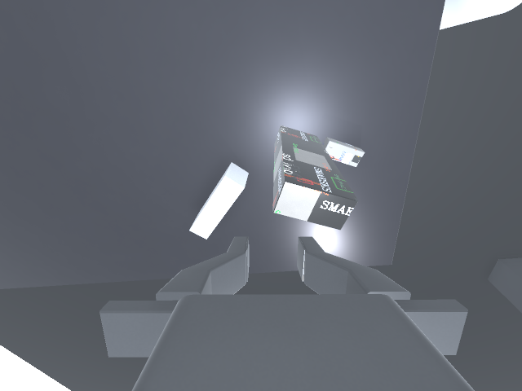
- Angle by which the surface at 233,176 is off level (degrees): 89°
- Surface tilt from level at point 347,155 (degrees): 0°
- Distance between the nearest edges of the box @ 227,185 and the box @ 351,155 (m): 0.161m
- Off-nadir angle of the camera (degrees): 31°
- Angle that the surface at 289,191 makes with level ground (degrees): 0°
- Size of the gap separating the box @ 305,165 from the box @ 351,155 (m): 0.018m
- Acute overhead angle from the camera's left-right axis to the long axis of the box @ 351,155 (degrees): 17°
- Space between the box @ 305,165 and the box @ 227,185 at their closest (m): 0.088m
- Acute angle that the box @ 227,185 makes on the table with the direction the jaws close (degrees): 57°
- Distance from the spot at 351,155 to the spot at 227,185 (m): 0.253m
